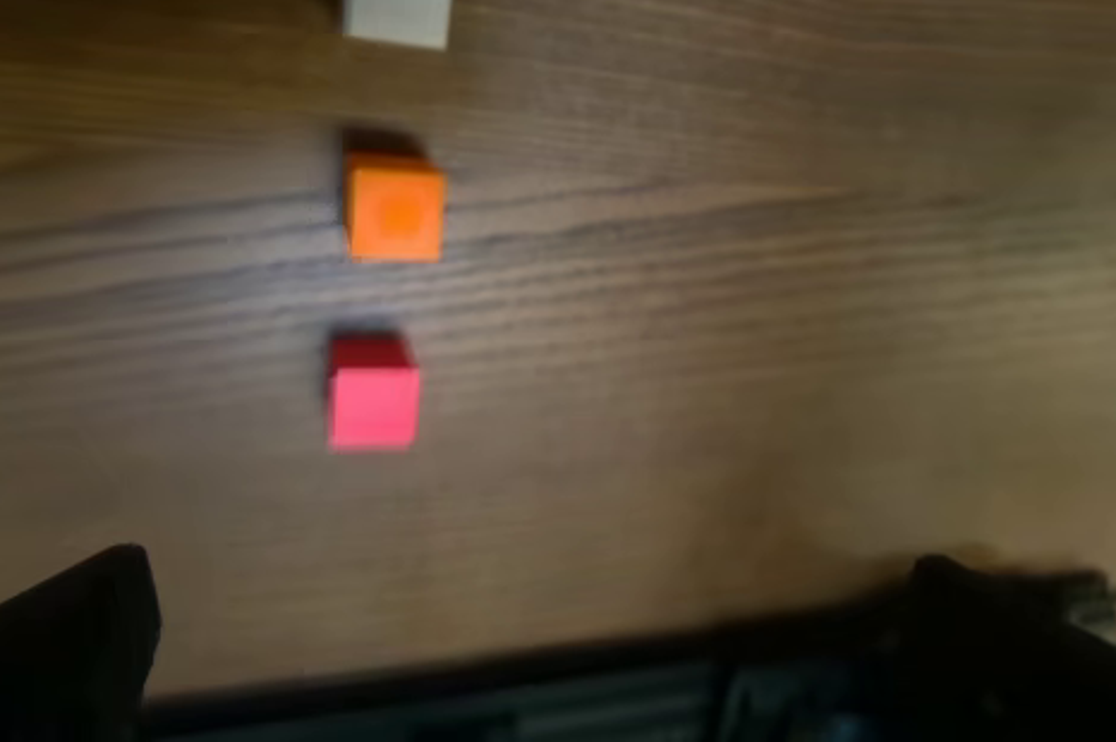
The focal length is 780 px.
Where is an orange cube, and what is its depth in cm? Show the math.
Position in the image: (398, 187)
Edges: (348, 207), (444, 207)
Size in pixels = 444 - 348 = 96 px
Actual size: about 2.7 cm
Depth = focal length * actual size / size in pixels = 780 * 2.7 / 96 = 21.9 cm
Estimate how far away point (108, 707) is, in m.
0.090
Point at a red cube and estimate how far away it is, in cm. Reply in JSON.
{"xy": [377, 379], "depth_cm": 23.4}
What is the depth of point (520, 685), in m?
0.325
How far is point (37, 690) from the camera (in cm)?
7.8
